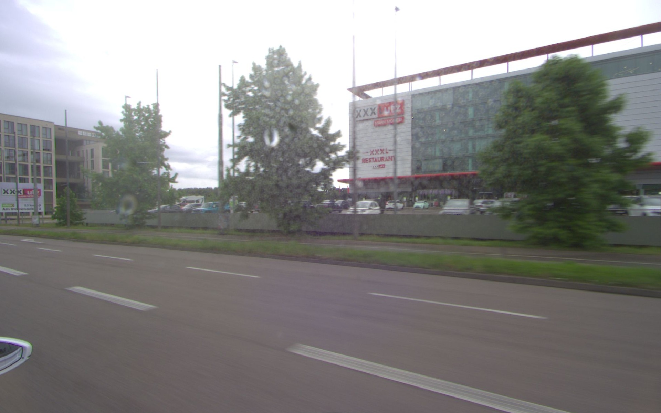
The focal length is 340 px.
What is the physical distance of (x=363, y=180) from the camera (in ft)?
246

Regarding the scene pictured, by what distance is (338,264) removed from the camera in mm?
10237

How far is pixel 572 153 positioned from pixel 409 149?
65713 mm

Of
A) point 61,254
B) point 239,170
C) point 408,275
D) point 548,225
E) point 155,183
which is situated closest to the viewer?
point 408,275

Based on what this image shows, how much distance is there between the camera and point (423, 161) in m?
73.8

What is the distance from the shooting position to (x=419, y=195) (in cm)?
7334

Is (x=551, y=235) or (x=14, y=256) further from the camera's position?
(x=14, y=256)

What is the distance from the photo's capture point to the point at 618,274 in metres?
7.23

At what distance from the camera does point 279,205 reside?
21.2 m

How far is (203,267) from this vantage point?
9.78m

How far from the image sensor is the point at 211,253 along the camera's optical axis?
13378 mm

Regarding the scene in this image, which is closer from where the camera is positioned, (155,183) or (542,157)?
(542,157)

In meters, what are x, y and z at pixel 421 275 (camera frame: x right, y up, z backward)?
(2.31, -1.54, -8.61)

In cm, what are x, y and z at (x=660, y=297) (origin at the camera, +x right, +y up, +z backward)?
(624, -154, -640)

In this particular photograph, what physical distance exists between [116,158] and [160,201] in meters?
5.88

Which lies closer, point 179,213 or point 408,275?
point 408,275

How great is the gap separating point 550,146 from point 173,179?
27.5 metres

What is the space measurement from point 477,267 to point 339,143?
514 inches

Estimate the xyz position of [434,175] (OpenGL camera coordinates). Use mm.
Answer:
(20355, 6995, -66395)

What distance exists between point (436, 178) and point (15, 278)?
66.3m

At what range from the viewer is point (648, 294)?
6.50 m

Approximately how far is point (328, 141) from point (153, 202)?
1641 cm

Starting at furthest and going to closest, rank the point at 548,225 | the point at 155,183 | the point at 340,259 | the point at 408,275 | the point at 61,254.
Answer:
the point at 155,183 > the point at 61,254 > the point at 548,225 > the point at 340,259 > the point at 408,275
